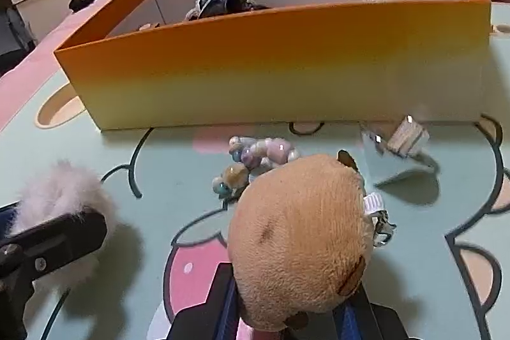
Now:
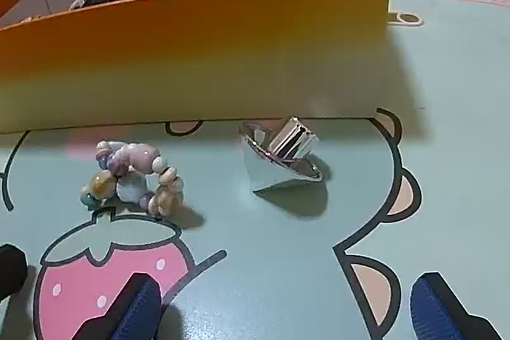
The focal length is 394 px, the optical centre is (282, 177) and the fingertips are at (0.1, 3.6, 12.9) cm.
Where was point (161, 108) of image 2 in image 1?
[281, 110]
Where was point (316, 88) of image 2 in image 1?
[425, 94]
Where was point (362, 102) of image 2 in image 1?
[466, 107]
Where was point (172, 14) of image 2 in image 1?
[292, 26]
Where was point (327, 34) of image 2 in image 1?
[438, 46]
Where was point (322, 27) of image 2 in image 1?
[433, 40]
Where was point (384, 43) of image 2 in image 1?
[487, 54]
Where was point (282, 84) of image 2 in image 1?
[394, 90]
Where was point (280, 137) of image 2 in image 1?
[397, 136]
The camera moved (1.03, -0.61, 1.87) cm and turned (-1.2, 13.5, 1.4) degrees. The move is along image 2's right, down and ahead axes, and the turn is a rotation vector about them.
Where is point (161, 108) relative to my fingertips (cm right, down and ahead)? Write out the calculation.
Same point in image 1: (281, 110)
Lens distortion: too large to triangulate
Depth ≈ 17.6 cm
Right of the camera ≈ -5.6 cm
Down from the camera ≈ -3.2 cm
From the fingertips = (right, down, depth) - fingertips = (-5.6, -3.2, 17.6) - (0.1, 3.6, 12.9) = (-5.7, -6.8, 4.7) cm
Between the fingers? no
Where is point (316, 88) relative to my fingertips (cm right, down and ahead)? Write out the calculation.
Same point in image 1: (425, 94)
Lens distortion: too large to triangulate
Depth ≈ 16.4 cm
Right of the camera = (x - centre x) × depth / focal length = (316 - 282) × 16.4 / 394 = 1.4 cm
Down from the camera = (y - centre y) × depth / focal length = (88 - 177) × 16.4 / 394 = -3.7 cm
From the fingertips = (right, down, depth) - fingertips = (1.4, -3.7, 16.4) - (0.1, 3.6, 12.9) = (1.3, -7.3, 3.5) cm
Between the fingers? no
